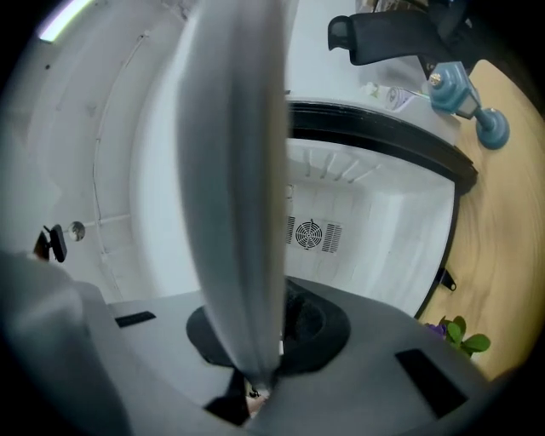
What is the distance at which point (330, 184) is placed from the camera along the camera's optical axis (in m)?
0.380

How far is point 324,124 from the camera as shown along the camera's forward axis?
159 mm

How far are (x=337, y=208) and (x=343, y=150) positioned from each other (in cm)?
23.5

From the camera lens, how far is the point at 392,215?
330 millimetres

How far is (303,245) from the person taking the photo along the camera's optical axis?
0.415 metres

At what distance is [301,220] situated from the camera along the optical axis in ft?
1.342

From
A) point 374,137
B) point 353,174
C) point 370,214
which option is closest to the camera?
point 374,137

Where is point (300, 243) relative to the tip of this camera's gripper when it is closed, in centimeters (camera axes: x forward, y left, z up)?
(30.9, -9.6, -3.8)

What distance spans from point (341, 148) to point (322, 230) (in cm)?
27.2

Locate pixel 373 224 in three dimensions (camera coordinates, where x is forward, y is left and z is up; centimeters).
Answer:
(35.8, -32.6, -2.9)

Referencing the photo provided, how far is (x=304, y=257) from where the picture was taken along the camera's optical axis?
41.9 cm

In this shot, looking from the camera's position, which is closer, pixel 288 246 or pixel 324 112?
pixel 324 112

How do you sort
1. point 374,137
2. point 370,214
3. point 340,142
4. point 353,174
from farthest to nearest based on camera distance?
1. point 370,214
2. point 353,174
3. point 340,142
4. point 374,137

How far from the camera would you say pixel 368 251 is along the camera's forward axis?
0.369m

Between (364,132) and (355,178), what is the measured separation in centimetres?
17.2

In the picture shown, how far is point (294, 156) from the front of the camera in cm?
24.3

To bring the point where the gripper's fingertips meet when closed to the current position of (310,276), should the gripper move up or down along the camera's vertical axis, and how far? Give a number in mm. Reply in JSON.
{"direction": "down", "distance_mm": 163}

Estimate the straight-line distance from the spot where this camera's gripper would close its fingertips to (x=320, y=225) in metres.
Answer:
0.333

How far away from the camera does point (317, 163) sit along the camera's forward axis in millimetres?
256

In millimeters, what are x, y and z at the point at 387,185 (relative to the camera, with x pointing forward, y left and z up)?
(270, -299, 80)

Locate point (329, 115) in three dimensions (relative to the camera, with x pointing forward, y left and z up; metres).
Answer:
(0.150, -0.081, 0.145)

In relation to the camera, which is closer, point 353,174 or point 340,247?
point 353,174

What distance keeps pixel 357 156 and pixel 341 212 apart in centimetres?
22.9

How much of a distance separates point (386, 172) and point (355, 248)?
0.877ft

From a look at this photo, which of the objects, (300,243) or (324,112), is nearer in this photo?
(324,112)

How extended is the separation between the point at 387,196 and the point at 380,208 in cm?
4.6
